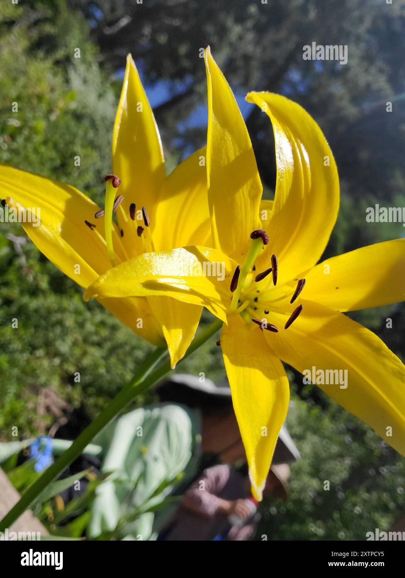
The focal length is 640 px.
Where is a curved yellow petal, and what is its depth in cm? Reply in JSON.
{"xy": [230, 169], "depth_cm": 25.0}
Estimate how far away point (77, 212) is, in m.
0.268
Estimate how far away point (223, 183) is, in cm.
25.0
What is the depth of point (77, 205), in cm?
26.9
